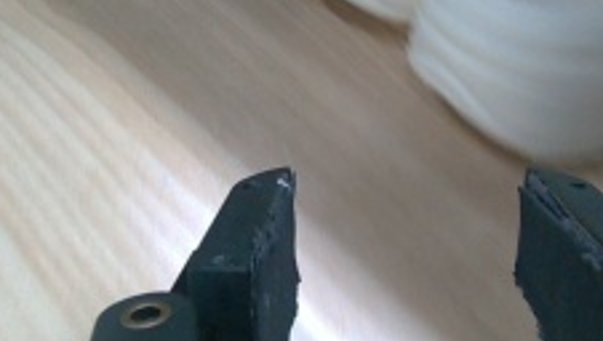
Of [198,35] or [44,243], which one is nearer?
[44,243]

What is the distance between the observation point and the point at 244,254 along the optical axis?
76 millimetres

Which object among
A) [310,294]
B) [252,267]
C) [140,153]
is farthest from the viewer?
[140,153]

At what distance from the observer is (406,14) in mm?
236

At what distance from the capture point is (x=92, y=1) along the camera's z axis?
0.282 m

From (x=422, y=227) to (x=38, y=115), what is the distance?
0.498 feet

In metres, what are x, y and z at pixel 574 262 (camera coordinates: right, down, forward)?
(0.039, 0.013, 0.078)

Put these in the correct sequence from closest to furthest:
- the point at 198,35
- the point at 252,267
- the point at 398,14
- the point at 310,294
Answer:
the point at 252,267 < the point at 310,294 < the point at 398,14 < the point at 198,35

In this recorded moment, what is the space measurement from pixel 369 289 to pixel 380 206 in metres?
0.032

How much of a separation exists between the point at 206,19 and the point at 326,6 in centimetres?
5.6

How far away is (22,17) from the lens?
274 millimetres

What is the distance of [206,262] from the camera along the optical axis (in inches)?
2.94

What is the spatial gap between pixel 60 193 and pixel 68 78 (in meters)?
0.062

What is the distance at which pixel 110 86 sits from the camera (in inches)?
9.50

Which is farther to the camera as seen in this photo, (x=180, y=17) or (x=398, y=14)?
(x=180, y=17)

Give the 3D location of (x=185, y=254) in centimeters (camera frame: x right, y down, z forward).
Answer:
(-3.6, 2.7, 18.6)

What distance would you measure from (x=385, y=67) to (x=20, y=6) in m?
0.172

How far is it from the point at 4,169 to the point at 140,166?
0.155ft

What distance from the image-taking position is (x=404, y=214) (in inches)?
7.56

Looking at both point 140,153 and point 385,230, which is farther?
point 140,153

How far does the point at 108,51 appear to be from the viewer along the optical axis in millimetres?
256

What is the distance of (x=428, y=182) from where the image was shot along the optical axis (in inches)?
7.91

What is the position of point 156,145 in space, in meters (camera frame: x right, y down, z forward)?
(-0.053, -0.009, 0.218)
